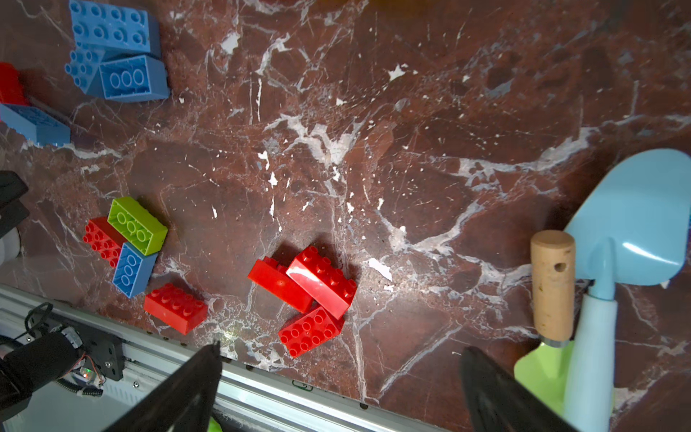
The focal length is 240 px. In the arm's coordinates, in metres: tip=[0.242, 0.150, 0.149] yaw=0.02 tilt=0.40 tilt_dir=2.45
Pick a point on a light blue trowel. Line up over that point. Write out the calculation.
Light blue trowel: pixel (624, 243)
Spot straight below the gripper: (380, 243)
Error right in the picture ≈ 0.170 m
Error up in the picture ≈ 0.018 m
Picture right, in the arm's axes = (cos(yaw), sin(yaw)) = (cos(0.02), sin(0.02)) = (1.000, 0.020)
Picture up, in the arm's axes = (-sin(yaw), cos(yaw)) = (-0.020, 1.000)
Move = error right × picture right + error up × picture up = 0.170 × (1.000, 0.020) + 0.018 × (-0.020, 1.000) = (0.170, 0.021) m
New position = tip + move = (0.242, 0.150) + (0.170, 0.021) = (0.412, 0.171) m
Distance to move = √(0.170² + 0.021²) = 0.171 m
Lined up to begin with (within 0.02 m)? 0.171 ≥ 0.02, so no
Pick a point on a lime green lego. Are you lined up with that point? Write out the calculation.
Lime green lego: pixel (130, 219)
Spot straight below the gripper: (380, 243)
Error right in the picture ≈ -0.290 m
Error up in the picture ≈ 0.006 m
Picture right, in the arm's axes = (cos(yaw), sin(yaw)) = (cos(0.02), sin(0.02)) = (1.000, 0.020)
Picture up, in the arm's axes = (-sin(yaw), cos(yaw)) = (-0.020, 1.000)
Move = error right × picture right + error up × picture up = -0.290 × (1.000, 0.020) + 0.006 × (-0.020, 1.000) = (-0.290, 0.000) m
New position = tip + move = (0.242, 0.150) + (-0.290, 0.000) = (-0.048, 0.150) m
Distance to move = √((-0.290)² + 0.000²) = 0.290 m
Lined up (within 0.02 m)? 0.290 ≥ 0.02, so no
